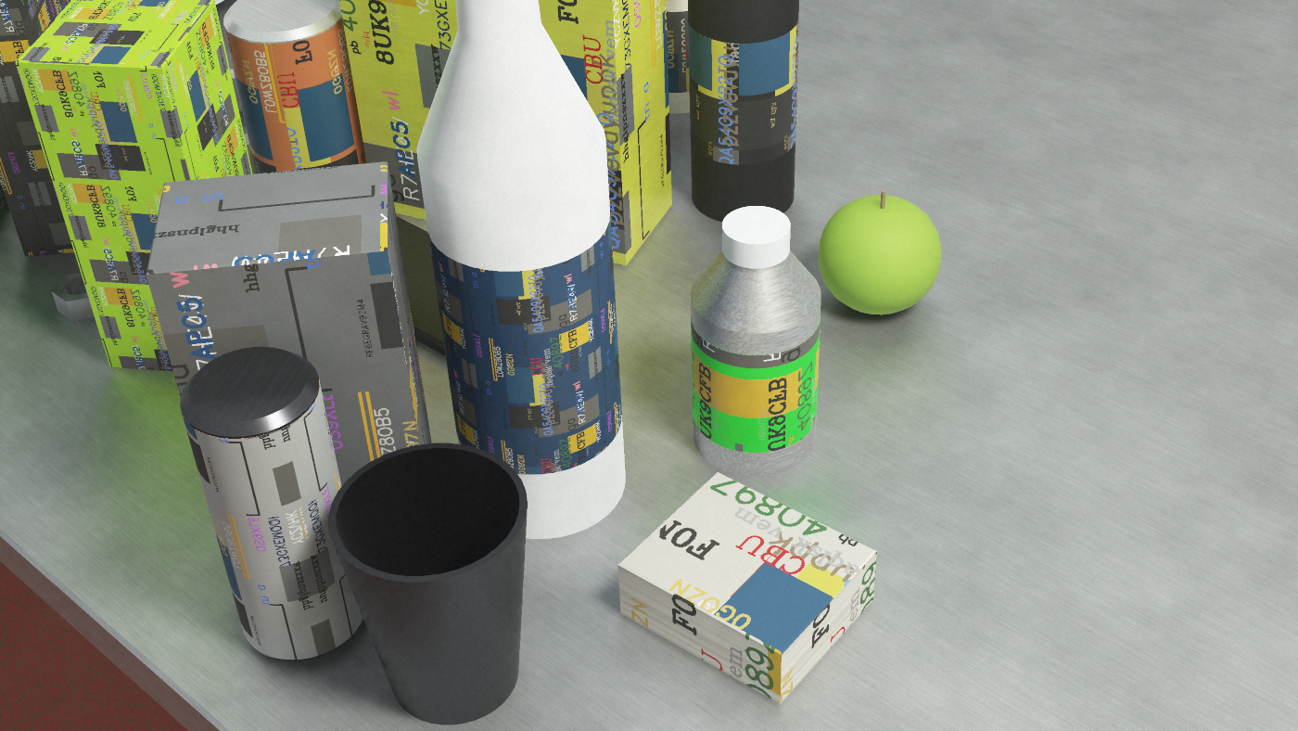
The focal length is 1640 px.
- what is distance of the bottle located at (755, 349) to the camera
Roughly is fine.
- about 72 centimeters
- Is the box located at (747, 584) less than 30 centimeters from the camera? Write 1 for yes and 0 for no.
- 0
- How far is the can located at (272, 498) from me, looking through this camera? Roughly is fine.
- about 63 centimeters
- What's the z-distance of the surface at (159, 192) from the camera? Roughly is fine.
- about 78 centimeters
